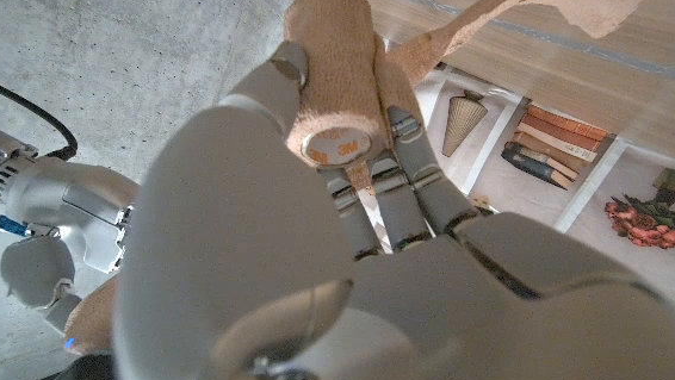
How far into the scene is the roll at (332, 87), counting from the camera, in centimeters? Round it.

It's roughly 11 centimeters from the lens.

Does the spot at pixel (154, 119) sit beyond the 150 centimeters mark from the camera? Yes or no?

No

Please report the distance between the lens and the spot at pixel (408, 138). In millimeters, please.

The camera is 123 millimeters from the spot at pixel (408, 138).

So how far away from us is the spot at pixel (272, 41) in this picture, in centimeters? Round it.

Around 91 centimeters.

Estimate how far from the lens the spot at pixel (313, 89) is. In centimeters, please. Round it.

Close to 11 centimeters.

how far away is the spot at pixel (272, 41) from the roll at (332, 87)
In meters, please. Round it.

That's roughly 0.94 meters.

